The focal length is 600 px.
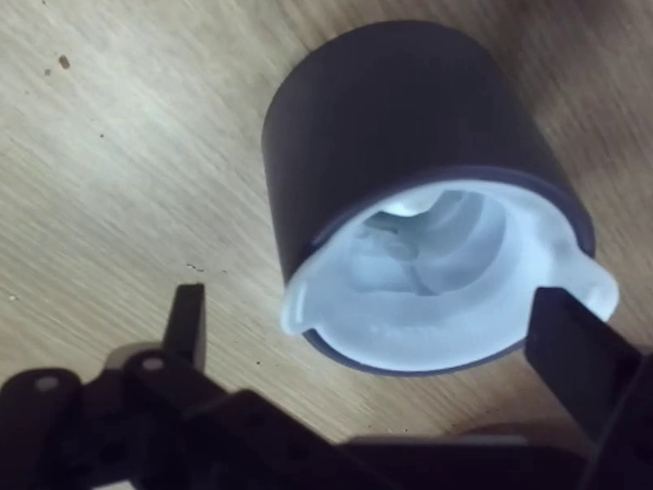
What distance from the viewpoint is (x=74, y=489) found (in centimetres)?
10.6

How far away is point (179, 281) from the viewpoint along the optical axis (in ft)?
0.898

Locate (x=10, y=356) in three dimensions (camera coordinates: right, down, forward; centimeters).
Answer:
(-16.7, 5.9, 30.0)

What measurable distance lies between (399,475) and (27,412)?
0.060 meters

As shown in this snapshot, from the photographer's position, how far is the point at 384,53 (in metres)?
0.187

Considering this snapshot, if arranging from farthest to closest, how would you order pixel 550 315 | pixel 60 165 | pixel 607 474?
pixel 60 165
pixel 550 315
pixel 607 474

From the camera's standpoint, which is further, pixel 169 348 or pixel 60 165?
pixel 60 165

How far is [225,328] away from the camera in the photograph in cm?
30.1

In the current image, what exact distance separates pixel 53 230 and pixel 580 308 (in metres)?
0.202

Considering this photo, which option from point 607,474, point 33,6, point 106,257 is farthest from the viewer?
point 106,257

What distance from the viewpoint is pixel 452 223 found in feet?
0.680

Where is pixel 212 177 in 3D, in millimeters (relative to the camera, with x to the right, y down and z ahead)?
(-46, -27, 235)

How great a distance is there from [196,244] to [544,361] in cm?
15.3

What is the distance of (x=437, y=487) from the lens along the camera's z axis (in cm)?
8.9

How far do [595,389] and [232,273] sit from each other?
170mm

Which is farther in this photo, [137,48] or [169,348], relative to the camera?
[137,48]

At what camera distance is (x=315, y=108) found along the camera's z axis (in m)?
0.184

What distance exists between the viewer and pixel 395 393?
0.353 metres

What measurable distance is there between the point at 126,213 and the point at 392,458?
0.598 feet

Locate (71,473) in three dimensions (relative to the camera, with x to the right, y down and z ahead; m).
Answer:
(-0.047, 0.042, 0.106)

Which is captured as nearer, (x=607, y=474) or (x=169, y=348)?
(x=607, y=474)

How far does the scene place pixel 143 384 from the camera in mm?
106

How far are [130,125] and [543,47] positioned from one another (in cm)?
14.9
